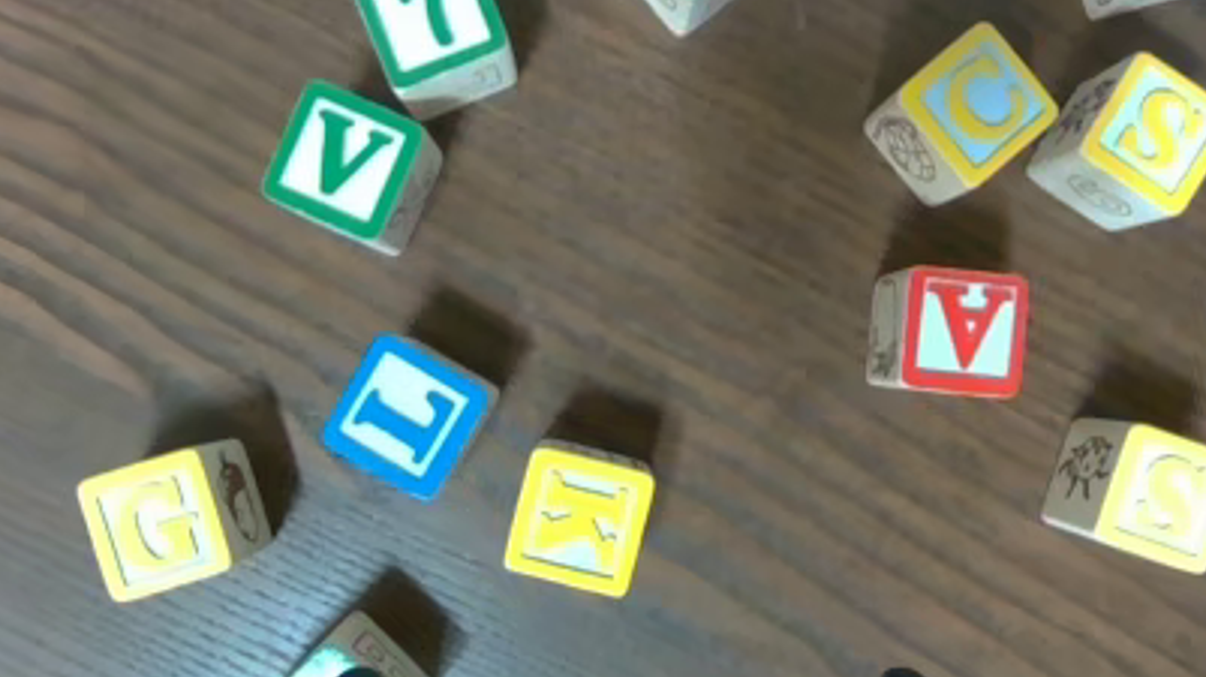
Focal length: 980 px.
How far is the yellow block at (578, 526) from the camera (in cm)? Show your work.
Actual size ≈ 3.1 cm
Edges: (564, 582), (597, 453)
Apparent size = √((597 − 564)² + (582 − 453)²) = 133 px
Distance = focal length × actual size / apparent size = 980 × 3.1 / 133 = 22.8 cm
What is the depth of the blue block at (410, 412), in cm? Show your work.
Actual size ≈ 3.2 cm
Edges: (375, 478), (440, 359)
Apparent size = √((440 − 375)² + (478 − 359)²) = 136 px
Distance = focal length × actual size / apparent size = 980 × 3.2 / 136 = 23.1 cm
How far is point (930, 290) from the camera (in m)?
0.232
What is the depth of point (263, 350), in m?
0.258
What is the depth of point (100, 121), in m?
0.256
